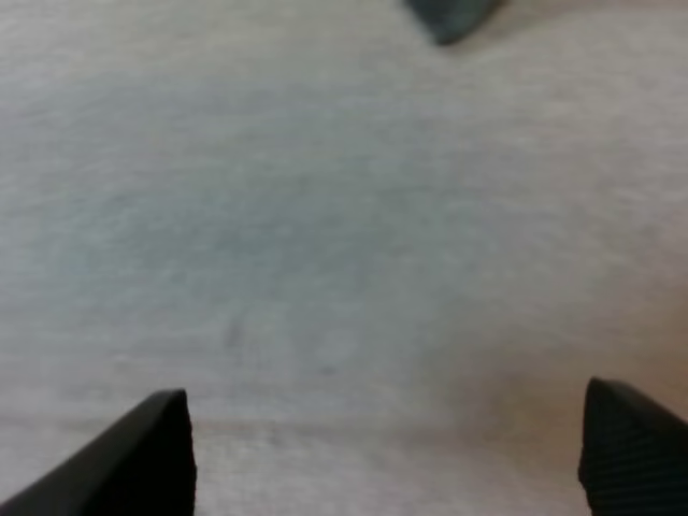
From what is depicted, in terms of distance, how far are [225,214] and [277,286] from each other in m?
0.060

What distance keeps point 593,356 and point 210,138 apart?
26.7 centimetres

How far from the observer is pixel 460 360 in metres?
0.357

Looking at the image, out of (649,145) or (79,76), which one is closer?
(649,145)

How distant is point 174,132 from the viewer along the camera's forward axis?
0.430 metres

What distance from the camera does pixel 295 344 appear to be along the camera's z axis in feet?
1.223

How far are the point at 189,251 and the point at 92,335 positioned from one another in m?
0.075

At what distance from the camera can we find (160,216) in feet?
1.351

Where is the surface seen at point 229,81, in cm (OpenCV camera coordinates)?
(-8.1, -12.4, 43.7)

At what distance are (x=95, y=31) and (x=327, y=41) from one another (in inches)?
6.64

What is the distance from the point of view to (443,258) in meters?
0.377

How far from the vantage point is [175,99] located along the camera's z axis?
1.437 ft

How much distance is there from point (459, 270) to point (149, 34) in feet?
0.895

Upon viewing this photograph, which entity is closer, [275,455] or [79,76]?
[275,455]

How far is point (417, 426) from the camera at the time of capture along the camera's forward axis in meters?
0.349

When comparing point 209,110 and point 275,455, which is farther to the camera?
point 209,110

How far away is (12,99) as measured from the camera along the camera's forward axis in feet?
1.501

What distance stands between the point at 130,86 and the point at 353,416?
26.9 cm

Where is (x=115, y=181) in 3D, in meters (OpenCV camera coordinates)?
(-0.152, -0.056, 0.425)

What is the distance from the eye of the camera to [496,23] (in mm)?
422

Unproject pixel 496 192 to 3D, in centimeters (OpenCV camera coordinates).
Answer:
(8.5, -4.4, 38.5)
